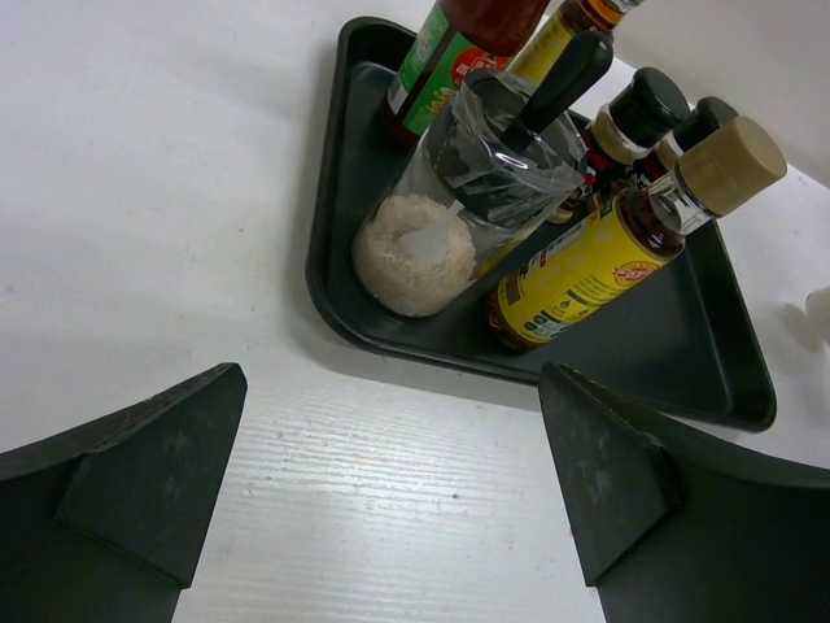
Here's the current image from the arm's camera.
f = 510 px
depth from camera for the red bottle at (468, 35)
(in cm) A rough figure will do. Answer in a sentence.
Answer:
The range from the camera to the red bottle at (468, 35) is 25 cm.
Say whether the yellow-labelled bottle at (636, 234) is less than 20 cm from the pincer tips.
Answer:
yes
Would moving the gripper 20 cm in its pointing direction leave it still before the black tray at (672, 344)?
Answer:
no
